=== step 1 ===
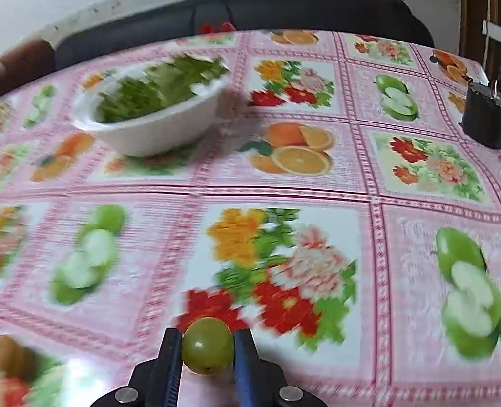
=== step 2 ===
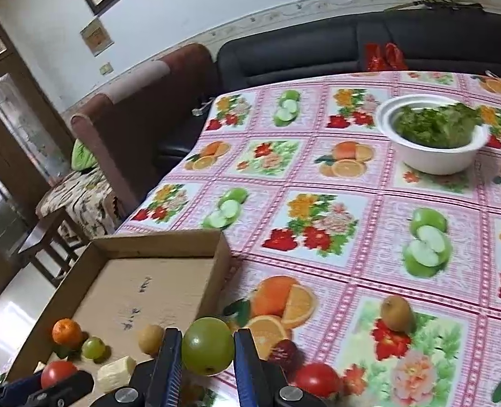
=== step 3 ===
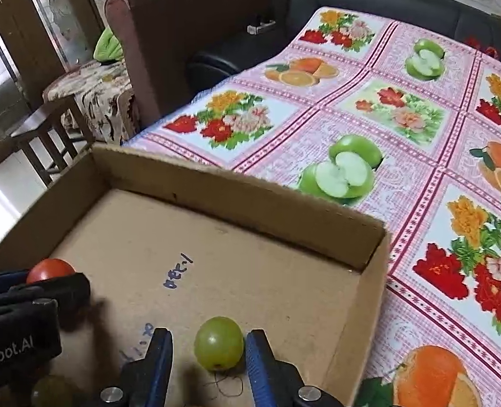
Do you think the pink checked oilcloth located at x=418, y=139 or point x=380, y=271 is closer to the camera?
point x=380, y=271
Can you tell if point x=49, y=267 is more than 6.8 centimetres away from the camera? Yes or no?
yes
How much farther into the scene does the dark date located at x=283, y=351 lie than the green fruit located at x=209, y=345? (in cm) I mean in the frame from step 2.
9.6 centimetres
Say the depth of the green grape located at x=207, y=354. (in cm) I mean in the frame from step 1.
10.0 centimetres
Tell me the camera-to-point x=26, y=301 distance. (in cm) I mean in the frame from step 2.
191.5 centimetres
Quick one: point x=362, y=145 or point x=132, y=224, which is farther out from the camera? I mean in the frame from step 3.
point x=362, y=145
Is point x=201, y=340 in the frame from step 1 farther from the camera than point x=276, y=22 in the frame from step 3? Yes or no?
no
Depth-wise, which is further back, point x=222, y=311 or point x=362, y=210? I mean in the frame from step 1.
point x=362, y=210
